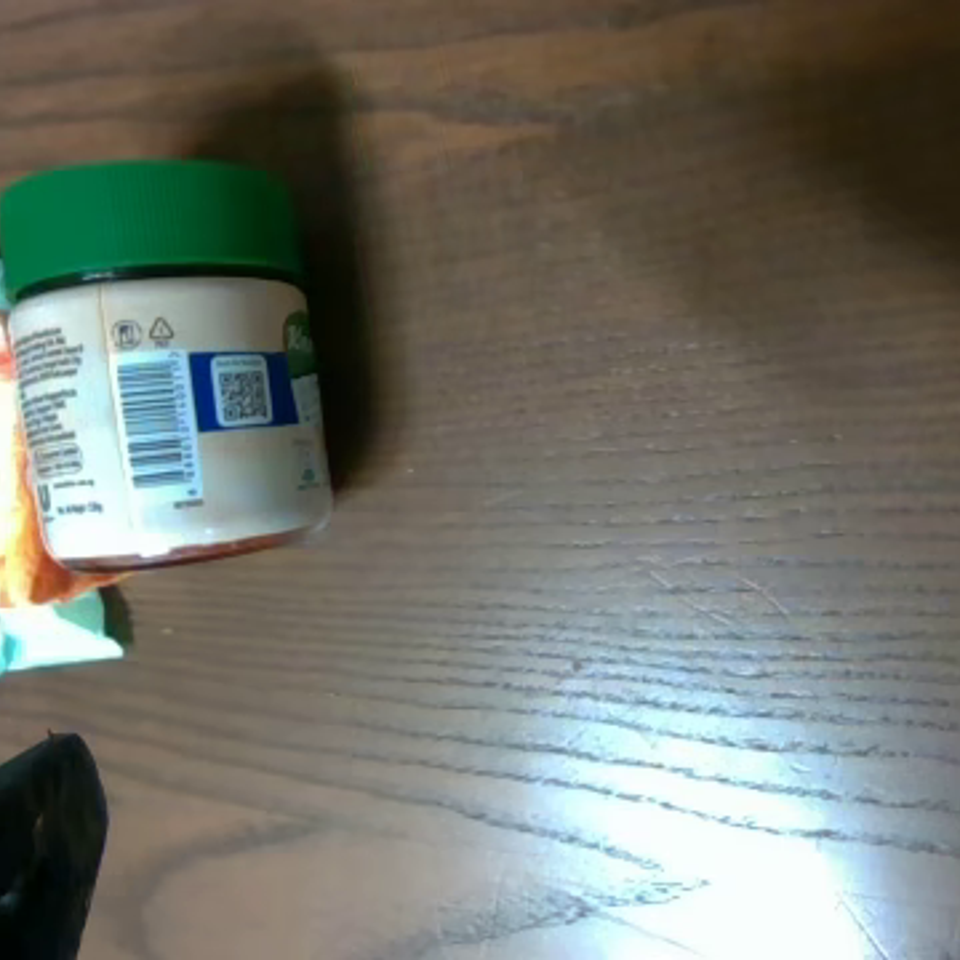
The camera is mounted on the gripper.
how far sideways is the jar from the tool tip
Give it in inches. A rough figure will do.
Left 3in.
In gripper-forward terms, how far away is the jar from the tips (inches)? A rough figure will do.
Roughly 4in.
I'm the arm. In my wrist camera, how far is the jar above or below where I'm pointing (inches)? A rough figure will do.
Up 1in.
